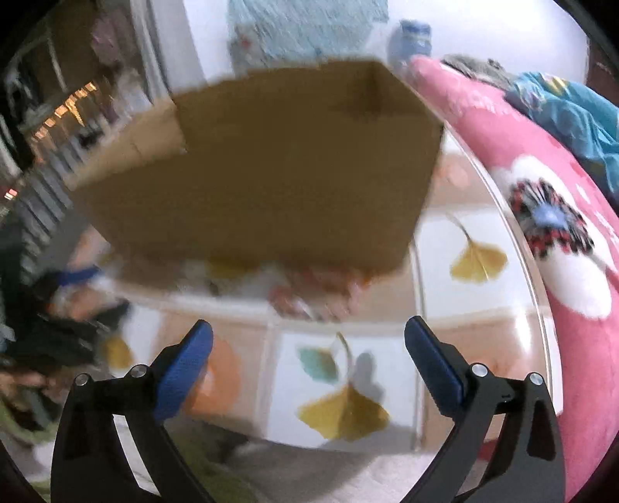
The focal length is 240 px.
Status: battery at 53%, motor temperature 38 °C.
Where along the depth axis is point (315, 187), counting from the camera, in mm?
100 millimeters

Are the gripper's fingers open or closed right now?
They're open.

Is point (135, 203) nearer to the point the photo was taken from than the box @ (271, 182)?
nope

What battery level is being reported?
The battery is reported at 53%.

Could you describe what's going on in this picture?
A brown cardboard box sits on a table whose tiled-look surface is decorated with yellow leaves, with a gripper's two fingers in the foreground. On the right is pink fabric with a large white flower pattern and some blue cloth on top. Another dark device is blurry at the left edge, and a pale wall is in the background.

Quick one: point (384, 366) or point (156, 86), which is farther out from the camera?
point (156, 86)

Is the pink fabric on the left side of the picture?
No, it's on the right.

